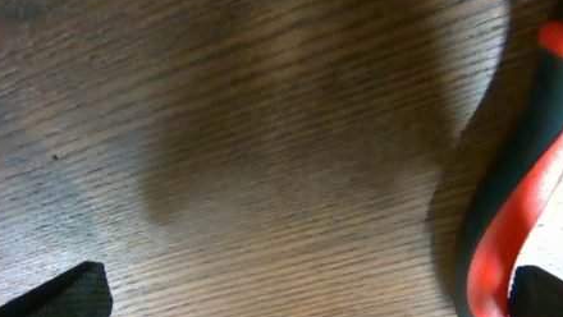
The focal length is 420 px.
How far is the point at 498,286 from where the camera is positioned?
0.301 feet

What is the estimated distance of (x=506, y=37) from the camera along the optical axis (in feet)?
0.248

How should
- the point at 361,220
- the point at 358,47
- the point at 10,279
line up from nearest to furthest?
the point at 358,47 < the point at 361,220 < the point at 10,279

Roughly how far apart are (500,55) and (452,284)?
0.202 ft

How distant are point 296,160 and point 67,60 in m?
0.053

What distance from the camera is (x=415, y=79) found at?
0.082 meters

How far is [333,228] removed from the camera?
0.337 ft

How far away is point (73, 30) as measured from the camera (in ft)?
0.277

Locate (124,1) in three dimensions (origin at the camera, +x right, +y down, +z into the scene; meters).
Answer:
(-0.030, -0.030, 0.081)

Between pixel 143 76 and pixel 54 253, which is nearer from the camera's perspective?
pixel 143 76

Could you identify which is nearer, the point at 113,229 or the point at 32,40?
the point at 32,40

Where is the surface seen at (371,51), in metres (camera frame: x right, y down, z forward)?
(0.018, -0.021, 0.080)

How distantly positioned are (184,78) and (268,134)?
0.83 inches

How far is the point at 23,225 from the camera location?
0.113m

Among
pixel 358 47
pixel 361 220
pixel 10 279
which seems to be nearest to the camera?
pixel 358 47

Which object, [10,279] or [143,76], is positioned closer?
[143,76]

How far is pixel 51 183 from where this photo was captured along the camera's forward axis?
105 millimetres

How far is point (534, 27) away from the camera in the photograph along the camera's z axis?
0.074 m

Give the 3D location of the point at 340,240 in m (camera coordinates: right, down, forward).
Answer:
(0.015, 0.021, 0.104)

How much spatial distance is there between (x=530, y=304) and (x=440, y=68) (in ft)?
0.175

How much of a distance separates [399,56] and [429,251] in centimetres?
5.1

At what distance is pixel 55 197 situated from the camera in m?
0.107

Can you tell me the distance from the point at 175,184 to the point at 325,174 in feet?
0.117
